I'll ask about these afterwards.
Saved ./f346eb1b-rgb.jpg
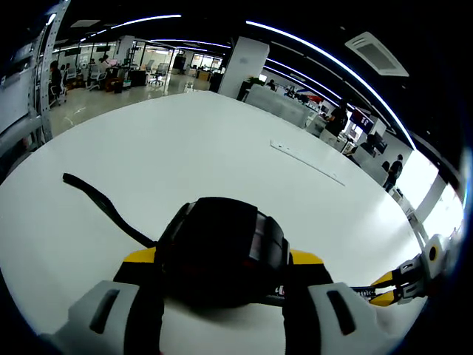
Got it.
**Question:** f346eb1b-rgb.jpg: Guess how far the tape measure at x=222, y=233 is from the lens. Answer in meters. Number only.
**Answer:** 0.067

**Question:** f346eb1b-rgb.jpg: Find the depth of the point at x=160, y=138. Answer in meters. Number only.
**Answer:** 0.273

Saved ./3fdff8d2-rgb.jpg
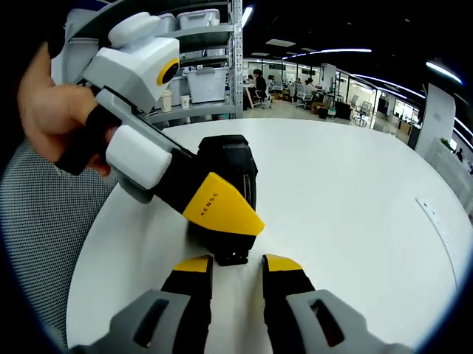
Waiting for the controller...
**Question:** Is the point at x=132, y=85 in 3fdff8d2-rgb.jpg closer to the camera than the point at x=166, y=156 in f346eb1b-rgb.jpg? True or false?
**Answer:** True.

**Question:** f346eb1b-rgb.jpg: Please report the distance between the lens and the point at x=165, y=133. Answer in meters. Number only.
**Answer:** 0.291

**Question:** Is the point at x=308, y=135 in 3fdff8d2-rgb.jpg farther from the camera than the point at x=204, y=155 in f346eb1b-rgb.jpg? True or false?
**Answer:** True.

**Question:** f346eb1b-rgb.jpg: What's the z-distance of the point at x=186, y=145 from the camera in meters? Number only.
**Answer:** 0.280

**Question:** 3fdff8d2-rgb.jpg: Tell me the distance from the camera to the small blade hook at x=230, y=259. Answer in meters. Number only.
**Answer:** 0.116

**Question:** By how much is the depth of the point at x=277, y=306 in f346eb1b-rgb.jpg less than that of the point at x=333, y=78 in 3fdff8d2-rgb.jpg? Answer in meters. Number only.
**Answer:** 3.577

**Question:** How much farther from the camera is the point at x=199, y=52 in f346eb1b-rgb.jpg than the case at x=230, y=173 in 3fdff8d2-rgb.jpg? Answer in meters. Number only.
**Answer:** 4.355

